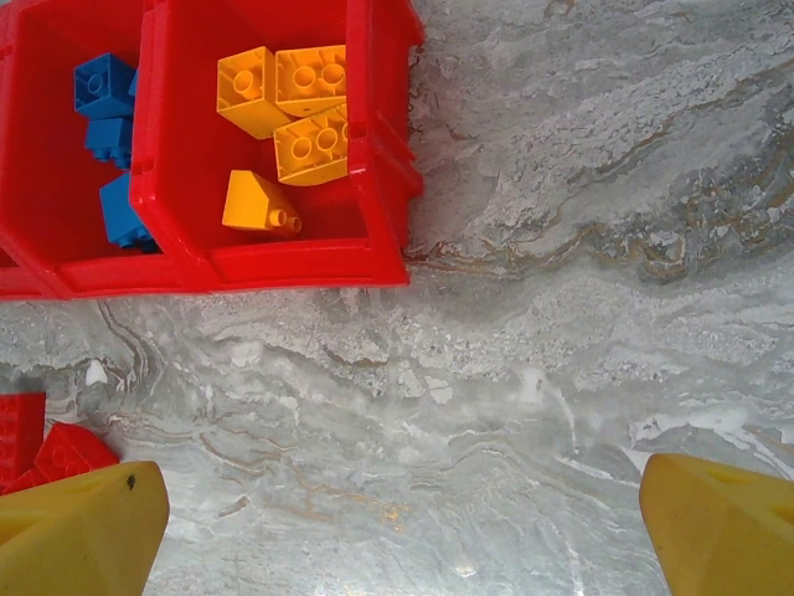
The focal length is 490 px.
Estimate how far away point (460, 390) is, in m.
0.25
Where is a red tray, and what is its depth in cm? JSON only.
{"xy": [186, 148], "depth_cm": 24.8}
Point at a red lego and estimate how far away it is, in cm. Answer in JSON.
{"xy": [20, 410], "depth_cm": 34.0}
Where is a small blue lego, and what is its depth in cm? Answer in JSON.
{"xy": [128, 232], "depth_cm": 29.9}
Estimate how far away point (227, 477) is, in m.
0.29
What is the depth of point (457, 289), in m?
0.25
